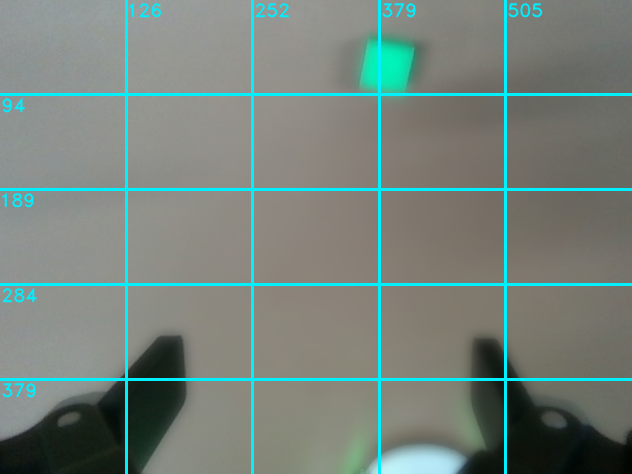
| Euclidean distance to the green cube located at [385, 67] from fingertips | 26 centimeters |
